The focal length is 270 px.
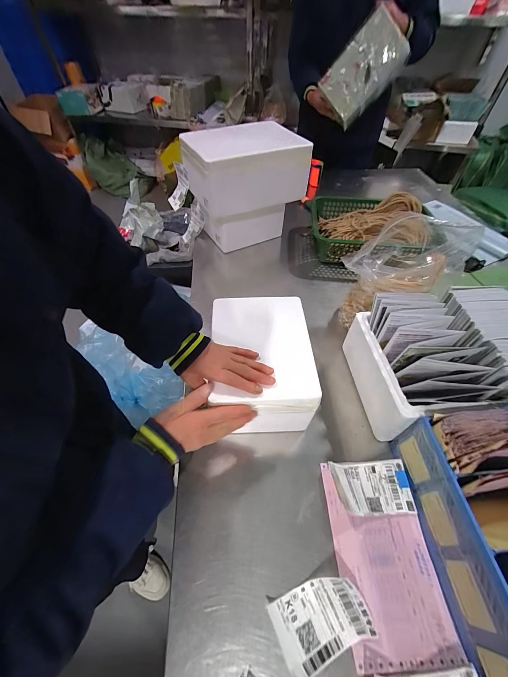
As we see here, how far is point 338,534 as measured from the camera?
0.413 m

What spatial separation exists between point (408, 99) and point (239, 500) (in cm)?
283.4

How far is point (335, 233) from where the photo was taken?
0.858 m

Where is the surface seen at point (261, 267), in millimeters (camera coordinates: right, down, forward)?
(25, -219, 836)

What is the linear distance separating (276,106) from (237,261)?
7.178ft

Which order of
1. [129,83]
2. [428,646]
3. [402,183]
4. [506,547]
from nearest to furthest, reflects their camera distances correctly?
1. [506,547]
2. [428,646]
3. [402,183]
4. [129,83]

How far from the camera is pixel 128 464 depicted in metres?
0.320

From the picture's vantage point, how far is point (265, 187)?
708mm

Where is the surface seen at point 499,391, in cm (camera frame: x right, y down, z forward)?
(36.0, 7.7, 39.5)

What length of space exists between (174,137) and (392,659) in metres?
2.955

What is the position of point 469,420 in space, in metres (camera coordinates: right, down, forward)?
(0.304, 0.116, 0.381)

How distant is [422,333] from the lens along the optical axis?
454mm

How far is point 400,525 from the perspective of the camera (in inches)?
16.72

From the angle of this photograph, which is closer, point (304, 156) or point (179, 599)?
point (179, 599)

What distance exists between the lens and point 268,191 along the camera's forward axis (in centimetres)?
72.5

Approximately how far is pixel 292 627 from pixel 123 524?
10.40 inches

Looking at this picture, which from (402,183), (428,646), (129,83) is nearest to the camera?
(428,646)

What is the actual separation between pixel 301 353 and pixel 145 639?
1.086 metres

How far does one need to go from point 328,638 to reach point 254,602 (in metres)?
0.101

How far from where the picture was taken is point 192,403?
370 mm

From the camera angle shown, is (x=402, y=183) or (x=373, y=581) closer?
(x=373, y=581)

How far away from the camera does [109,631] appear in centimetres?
85.6

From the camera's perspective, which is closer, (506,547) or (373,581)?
(506,547)
